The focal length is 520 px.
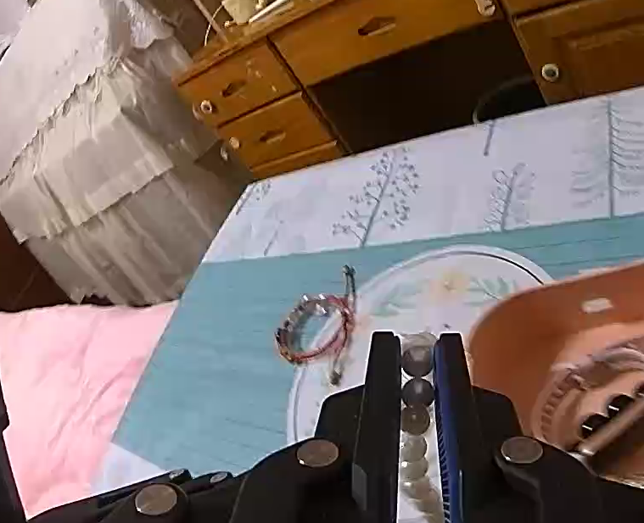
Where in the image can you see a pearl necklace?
[415, 406]

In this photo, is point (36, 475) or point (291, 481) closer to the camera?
point (291, 481)

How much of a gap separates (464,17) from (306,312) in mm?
708

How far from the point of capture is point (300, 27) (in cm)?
101.8

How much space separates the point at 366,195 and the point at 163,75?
1105 mm

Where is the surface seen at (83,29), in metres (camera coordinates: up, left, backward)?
(0.664, 0.739, -1.335)

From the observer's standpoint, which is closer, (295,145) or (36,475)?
(36,475)

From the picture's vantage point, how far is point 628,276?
0.229 metres

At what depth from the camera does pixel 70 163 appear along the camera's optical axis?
157.2 centimetres

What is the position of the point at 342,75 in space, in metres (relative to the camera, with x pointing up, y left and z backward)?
(0.441, -0.041, -1.187)

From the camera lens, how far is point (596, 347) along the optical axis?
0.254 metres

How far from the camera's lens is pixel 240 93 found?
121.8 centimetres

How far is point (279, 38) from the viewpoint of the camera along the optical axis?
3.468ft

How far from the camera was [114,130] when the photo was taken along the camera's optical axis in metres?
1.356

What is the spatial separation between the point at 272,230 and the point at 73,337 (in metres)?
0.743

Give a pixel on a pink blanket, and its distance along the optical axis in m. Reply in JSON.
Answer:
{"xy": [67, 389], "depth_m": 0.924}

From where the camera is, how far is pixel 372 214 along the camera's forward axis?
466mm

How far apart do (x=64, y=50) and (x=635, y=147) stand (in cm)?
164.9

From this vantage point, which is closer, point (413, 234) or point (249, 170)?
point (413, 234)
